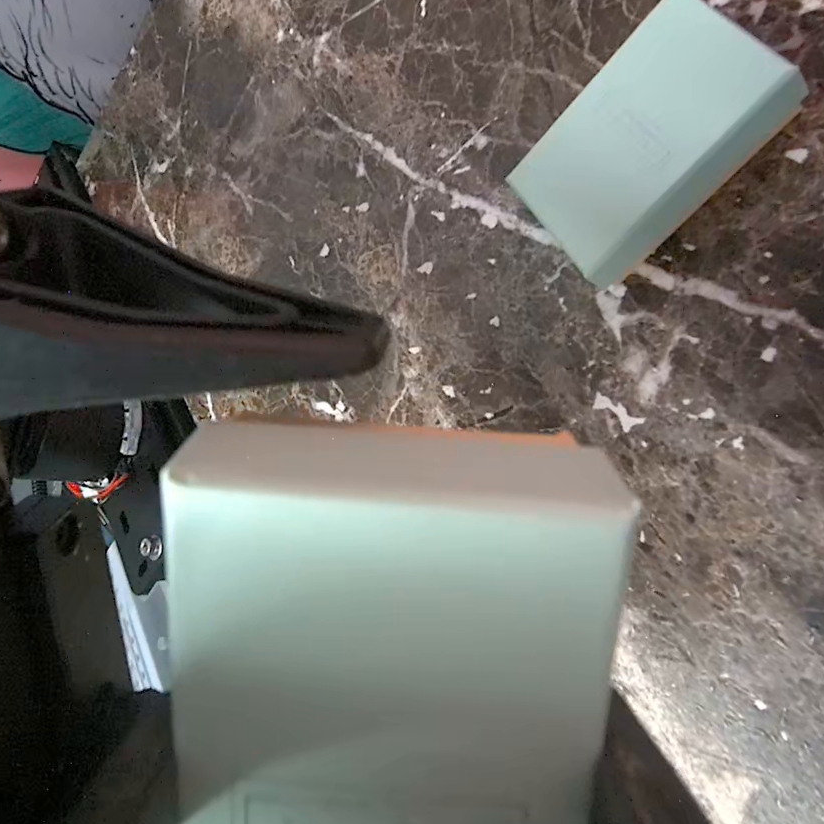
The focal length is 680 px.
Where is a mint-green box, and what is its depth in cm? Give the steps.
Position in the image: (393, 605)
Edges: (169, 672), (610, 672)
Span in pixels = 610 - 169 = 441 px
Actual span ≈ 5.0 cm
Depth = focal length × actual span / span in pixels = 680 × 5.0 / 441 = 7.7 cm
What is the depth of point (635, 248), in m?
0.223
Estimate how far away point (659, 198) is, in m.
0.213
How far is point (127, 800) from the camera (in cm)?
7.4
